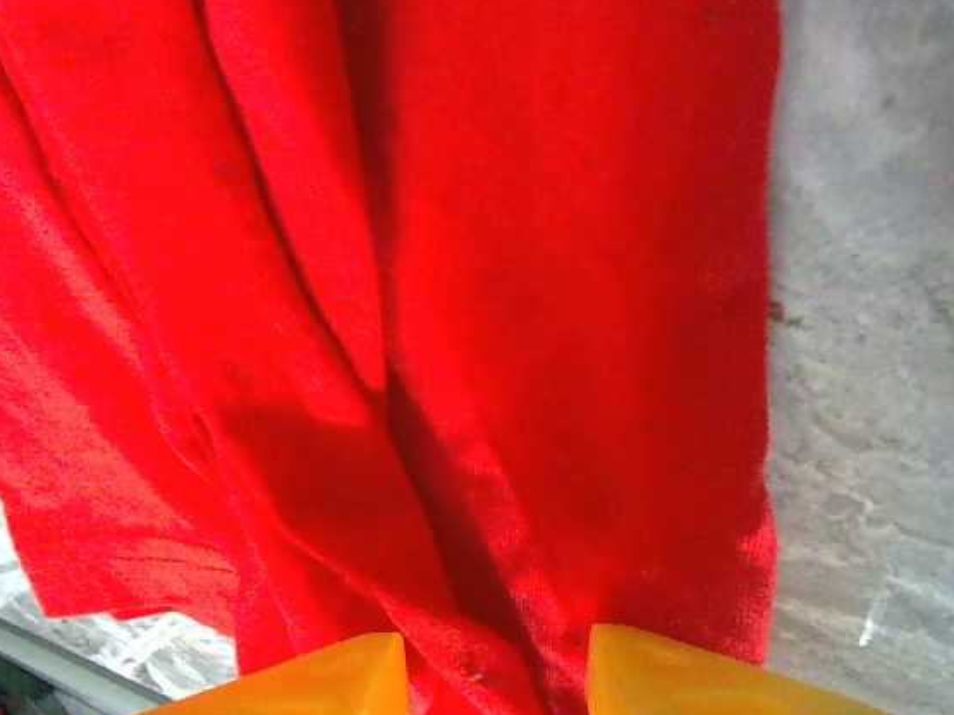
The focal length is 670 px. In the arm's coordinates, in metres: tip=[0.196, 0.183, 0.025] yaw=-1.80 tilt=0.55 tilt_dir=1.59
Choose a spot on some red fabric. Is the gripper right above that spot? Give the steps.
Red fabric: at (353, 306)
Spot straight below the gripper: (506, 647)
Offset right in the picture ≈ -0.023 m
Offset up in the picture ≈ 0.046 m
Picture right, in the arm's axes = (cos(yaw), sin(yaw)) = (cos(-1.80), sin(-1.80)) = (-0.227, -0.974)
Picture up, in the arm's axes = (-sin(yaw), cos(yaw)) = (0.974, -0.227)
Move = offset right × picture right + offset up × picture up = -0.023 × (-0.227, -0.974) + 0.046 × (0.974, -0.227) = (0.050, 0.012) m
Goal = tip + move = (0.196, 0.183) + (0.050, 0.012) = (0.246, 0.195) m
Length of the move = √(0.050² + 0.012²) = 0.051 m
Lined up (within 0.02 m)? 0.051 ≥ 0.02, so no
